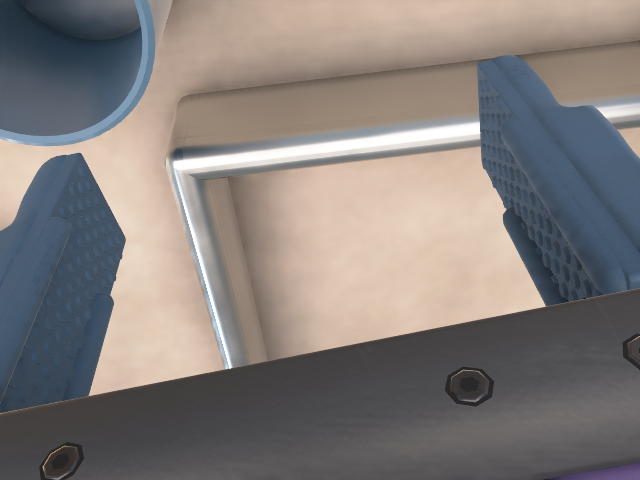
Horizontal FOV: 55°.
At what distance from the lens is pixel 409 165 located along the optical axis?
0.34 metres

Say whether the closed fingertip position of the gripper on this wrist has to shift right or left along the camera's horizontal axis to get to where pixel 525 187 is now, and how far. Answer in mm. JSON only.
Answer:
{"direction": "right", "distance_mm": 49}

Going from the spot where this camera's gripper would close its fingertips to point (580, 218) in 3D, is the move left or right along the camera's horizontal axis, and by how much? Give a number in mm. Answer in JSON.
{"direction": "right", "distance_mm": 47}

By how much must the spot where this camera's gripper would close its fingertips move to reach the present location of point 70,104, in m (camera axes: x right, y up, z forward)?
(-0.086, 0.031, 0.079)

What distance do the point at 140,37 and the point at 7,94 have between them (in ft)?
0.21

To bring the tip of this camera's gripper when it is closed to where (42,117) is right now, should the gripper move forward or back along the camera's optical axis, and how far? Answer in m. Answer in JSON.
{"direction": "forward", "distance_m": 0.071}

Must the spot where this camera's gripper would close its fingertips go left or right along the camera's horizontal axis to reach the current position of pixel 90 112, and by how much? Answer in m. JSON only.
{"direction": "left", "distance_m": 0.076}

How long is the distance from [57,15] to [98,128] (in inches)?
3.81

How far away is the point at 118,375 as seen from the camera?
17.00 inches

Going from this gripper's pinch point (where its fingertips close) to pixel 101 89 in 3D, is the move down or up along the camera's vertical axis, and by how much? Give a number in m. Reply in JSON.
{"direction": "up", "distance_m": 0.038}

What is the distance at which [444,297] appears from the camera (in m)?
0.41

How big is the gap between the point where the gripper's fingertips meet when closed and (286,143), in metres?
0.11

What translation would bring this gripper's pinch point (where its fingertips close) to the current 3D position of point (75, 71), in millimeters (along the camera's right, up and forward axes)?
(-94, 49, 102)

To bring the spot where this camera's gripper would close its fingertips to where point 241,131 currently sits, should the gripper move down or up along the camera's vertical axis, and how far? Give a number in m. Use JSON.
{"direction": "up", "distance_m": 0.028}

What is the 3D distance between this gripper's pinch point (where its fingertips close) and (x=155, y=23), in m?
0.08

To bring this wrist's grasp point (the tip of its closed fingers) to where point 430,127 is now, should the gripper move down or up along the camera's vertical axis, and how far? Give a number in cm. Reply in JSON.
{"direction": "up", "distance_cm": 2.8}

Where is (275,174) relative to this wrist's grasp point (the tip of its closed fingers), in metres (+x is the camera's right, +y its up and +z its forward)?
(-0.017, 0.016, 0.188)

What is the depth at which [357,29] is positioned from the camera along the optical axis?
294mm

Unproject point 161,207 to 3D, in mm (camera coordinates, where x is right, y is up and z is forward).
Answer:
(-90, 19, 348)

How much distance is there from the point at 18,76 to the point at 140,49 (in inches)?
1.87
